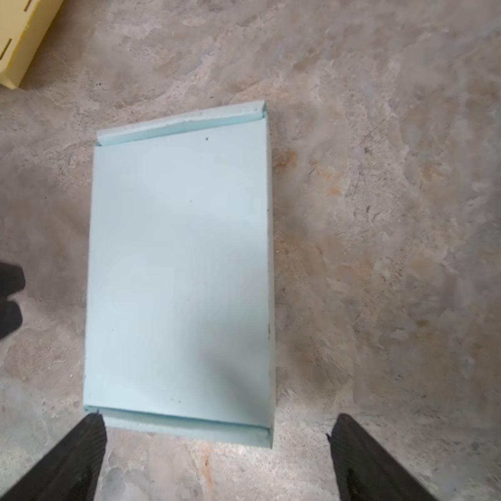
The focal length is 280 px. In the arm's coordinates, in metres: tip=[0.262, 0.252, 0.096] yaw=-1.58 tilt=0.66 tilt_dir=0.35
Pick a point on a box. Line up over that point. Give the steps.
Box: pixel (180, 368)
Spot straight below the gripper: (233, 395)
Error right in the image ≈ -0.026 m
Error up in the image ≈ 0.011 m
Image right, in the arm's axes = (cos(yaw), sin(yaw)) = (cos(-1.58), sin(-1.58)) = (-0.009, -1.000)
Image up, in the arm's axes = (-sin(yaw), cos(yaw)) = (1.000, -0.009)
Move = error right × image right + error up × image up = -0.026 × (-0.009, -1.000) + 0.011 × (1.000, -0.009) = (0.011, 0.026) m
Goal = tip + move = (0.262, 0.252) + (0.011, 0.026) = (0.273, 0.278) m
Distance to move = √(0.011² + 0.026²) = 0.028 m
Lined up already (within 0.02 m)? 0.028 ≥ 0.02, so no
